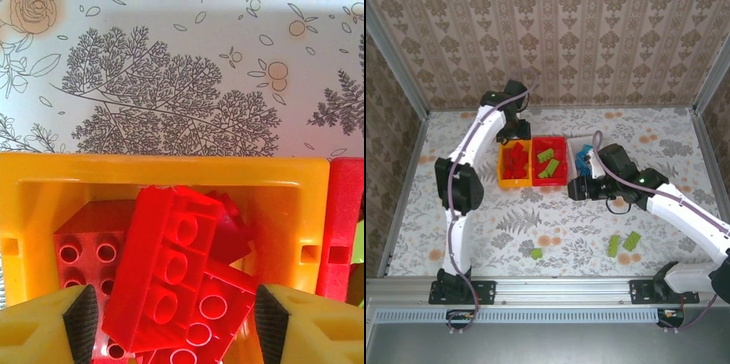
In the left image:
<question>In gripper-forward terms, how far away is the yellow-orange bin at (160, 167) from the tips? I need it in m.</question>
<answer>0.029</answer>
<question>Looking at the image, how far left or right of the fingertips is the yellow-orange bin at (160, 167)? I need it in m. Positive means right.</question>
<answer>-0.005</answer>
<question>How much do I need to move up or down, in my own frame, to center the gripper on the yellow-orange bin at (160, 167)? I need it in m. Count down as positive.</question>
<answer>-0.032</answer>
